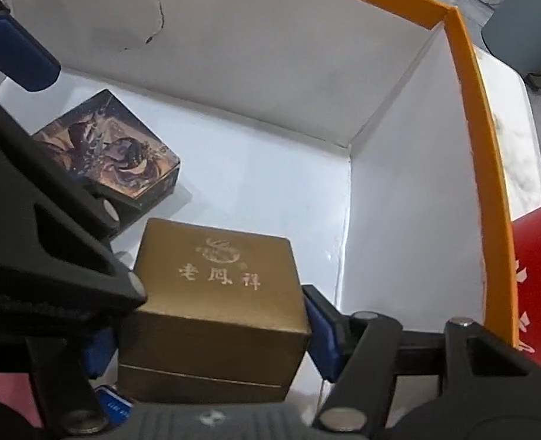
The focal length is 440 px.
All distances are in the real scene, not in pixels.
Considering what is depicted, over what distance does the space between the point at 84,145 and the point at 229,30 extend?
93mm

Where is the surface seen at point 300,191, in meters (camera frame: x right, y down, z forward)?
(0.016, -0.016, 0.240)

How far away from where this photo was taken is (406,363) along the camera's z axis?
8.5 cm

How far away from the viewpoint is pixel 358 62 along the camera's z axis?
217 millimetres

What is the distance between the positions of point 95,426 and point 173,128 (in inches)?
7.85

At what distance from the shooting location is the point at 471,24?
4.022ft

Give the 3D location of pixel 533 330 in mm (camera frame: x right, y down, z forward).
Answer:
(110, 47, 155)

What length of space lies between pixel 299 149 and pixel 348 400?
20.0cm

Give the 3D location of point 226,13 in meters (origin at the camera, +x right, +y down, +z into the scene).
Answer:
(-0.020, -0.102, 0.201)

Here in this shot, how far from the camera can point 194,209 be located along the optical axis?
0.216m

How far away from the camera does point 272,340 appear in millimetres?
103

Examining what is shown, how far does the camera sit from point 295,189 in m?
0.239

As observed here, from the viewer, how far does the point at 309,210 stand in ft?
0.776

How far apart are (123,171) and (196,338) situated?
116 mm

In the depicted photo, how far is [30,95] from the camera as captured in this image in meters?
0.214

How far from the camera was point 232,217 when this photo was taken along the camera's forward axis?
0.725 ft

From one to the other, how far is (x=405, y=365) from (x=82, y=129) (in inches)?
6.93

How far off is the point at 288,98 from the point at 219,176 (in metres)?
0.059
